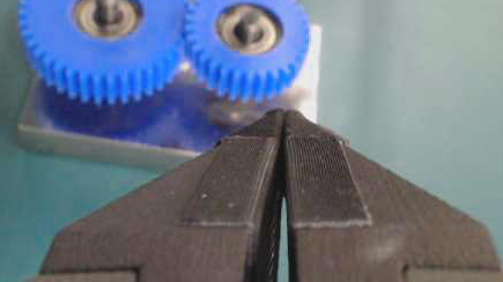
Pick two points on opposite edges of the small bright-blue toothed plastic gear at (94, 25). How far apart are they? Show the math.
Actual size ≈ 7.9 cm
Opposite edges: (19, 16), (181, 36)
Size in the image = √((181 − 19)² + (36 − 16)²) = 163 px
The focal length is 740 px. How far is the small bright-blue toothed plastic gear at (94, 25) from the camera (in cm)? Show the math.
Distance from the camera = focal length × actual size ÷ size in the image = 740 × 7.9 ÷ 163 = 35.9 cm
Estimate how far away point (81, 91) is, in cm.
35.2
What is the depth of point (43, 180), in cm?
38.1
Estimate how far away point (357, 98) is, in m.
0.449
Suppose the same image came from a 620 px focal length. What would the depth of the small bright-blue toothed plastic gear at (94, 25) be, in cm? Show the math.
Distance from the camera = focal length × actual size ÷ size in the image = 620 × 7.9 ÷ 163 = 30.0 cm
